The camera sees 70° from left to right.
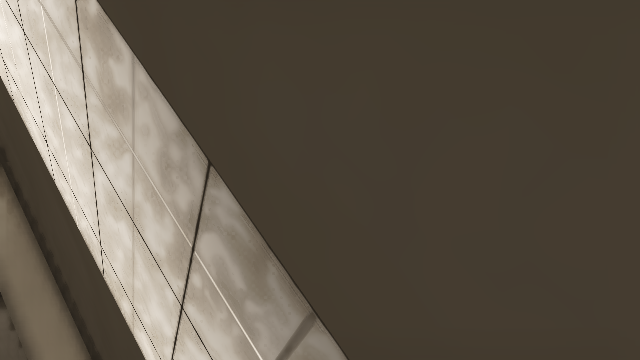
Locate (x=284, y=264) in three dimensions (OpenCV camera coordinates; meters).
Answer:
(-0.018, 0.042, 0.226)

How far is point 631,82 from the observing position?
0.089 m

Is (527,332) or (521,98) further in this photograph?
(527,332)

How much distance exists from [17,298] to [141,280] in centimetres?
128.6

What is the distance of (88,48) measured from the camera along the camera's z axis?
364 millimetres

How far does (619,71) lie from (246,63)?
0.459 feet

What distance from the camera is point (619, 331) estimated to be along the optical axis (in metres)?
0.107

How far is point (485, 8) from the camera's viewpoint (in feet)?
0.351

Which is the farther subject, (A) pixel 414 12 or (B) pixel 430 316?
(B) pixel 430 316

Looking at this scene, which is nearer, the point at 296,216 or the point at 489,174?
the point at 489,174

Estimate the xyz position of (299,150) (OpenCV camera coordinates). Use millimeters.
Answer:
(-8, -12, 184)

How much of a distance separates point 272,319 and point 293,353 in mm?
22

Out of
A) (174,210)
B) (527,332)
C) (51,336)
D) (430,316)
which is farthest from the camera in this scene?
(51,336)

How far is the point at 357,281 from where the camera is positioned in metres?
0.183

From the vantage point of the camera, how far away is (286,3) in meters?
0.161

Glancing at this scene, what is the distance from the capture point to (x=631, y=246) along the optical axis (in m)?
0.099

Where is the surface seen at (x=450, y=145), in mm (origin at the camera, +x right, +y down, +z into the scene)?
(36, -10, 127)

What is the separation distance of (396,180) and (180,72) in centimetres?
15.2

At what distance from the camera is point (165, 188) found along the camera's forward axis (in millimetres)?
330

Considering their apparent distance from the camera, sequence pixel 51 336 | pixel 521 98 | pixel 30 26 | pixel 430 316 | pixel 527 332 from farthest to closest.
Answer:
pixel 51 336 → pixel 30 26 → pixel 430 316 → pixel 527 332 → pixel 521 98

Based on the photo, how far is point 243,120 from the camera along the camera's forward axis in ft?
0.693

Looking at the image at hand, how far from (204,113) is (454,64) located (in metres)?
0.156
